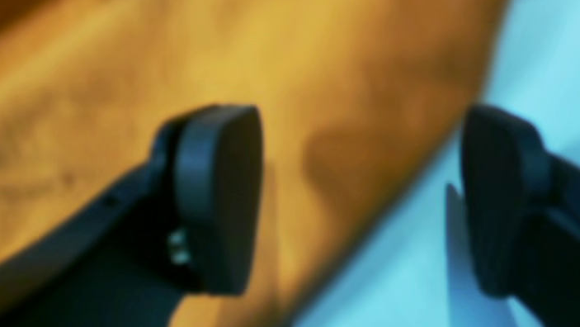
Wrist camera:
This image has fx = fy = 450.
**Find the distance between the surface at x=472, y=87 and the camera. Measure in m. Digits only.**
0.144

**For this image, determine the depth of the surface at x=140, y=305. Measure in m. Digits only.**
0.085

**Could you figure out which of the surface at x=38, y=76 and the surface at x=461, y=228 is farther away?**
surface at x=38, y=76

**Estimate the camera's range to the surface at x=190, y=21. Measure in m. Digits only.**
0.178

